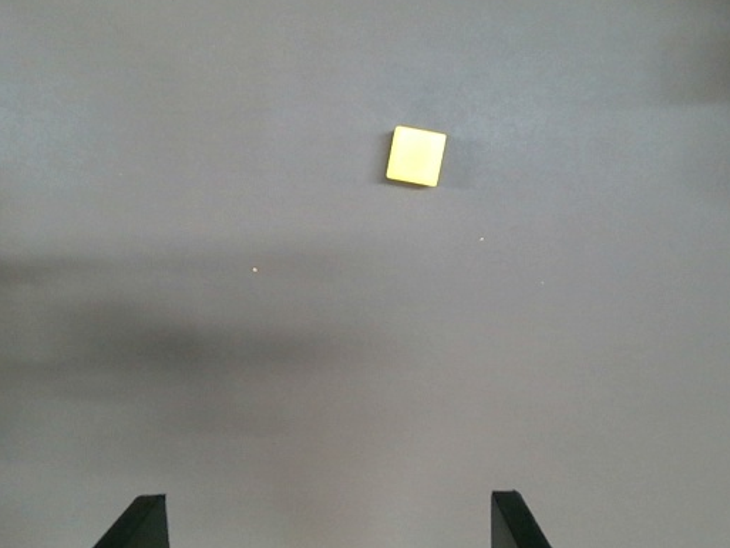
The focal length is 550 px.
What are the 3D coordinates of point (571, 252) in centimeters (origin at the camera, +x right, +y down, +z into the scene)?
(22.0, -2.2, 58.9)

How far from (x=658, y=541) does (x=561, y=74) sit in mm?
555

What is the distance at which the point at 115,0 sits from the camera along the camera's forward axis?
0.558 m

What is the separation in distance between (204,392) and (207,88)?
33.1 centimetres

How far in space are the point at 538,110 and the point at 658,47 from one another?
12.8cm

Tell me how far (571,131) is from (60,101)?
0.527 meters

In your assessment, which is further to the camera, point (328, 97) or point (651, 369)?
point (651, 369)

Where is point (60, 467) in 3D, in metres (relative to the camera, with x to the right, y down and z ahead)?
(-0.369, 0.234, 0.651)

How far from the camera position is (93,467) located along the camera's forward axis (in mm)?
650

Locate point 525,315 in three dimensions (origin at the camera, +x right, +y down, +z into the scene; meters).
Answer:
(0.176, 0.046, 0.602)

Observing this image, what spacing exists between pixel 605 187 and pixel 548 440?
0.952 feet

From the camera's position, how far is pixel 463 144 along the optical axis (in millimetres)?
573

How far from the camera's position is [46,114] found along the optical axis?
57.9 centimetres

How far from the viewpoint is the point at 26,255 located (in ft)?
1.989

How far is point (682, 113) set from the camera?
561 millimetres

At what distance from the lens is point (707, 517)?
638 millimetres

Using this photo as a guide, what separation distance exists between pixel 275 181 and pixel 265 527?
41.5 centimetres

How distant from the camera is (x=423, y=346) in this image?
2.006 feet

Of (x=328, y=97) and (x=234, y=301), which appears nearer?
(x=328, y=97)

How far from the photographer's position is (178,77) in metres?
0.570

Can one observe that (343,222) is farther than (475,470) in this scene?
No
